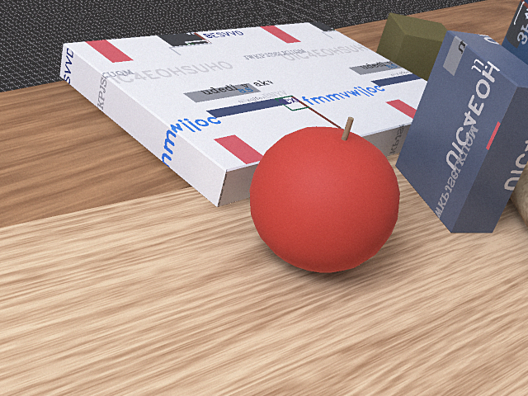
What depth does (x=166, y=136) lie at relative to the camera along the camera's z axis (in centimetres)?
37.7

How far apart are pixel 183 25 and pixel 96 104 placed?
1.99m

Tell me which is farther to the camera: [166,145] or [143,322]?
[166,145]

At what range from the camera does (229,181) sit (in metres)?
0.36

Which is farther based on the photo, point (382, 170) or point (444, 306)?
point (444, 306)

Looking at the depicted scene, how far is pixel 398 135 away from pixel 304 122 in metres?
0.07

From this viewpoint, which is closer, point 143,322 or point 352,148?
point 143,322

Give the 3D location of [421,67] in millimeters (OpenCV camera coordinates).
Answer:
(116, -96, 549)

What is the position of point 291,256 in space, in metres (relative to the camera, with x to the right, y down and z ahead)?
(0.012, 0.025, 0.316)

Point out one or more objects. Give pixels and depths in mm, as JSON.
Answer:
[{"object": "box", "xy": [469, 133], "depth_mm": 382}]

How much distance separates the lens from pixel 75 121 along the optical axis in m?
0.40

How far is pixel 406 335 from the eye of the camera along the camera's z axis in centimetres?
31.4

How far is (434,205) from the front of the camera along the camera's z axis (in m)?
0.41

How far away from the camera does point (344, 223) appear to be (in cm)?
30.1

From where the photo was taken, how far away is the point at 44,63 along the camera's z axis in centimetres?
187.1

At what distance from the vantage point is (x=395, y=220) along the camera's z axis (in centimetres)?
32.1

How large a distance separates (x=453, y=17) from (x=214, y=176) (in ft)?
1.66

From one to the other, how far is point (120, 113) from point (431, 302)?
19.0 cm
